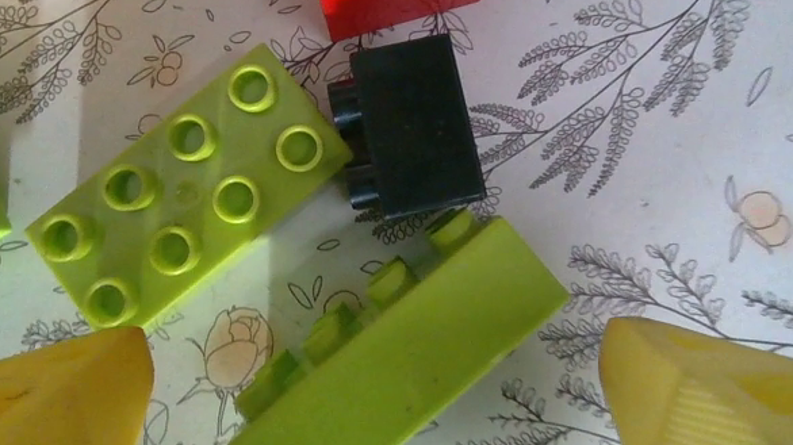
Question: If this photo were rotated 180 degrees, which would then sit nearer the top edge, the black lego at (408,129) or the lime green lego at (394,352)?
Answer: the lime green lego

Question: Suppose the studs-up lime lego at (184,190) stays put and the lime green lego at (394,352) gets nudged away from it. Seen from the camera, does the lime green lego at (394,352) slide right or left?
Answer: right

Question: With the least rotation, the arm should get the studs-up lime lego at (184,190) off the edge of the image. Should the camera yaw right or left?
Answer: right

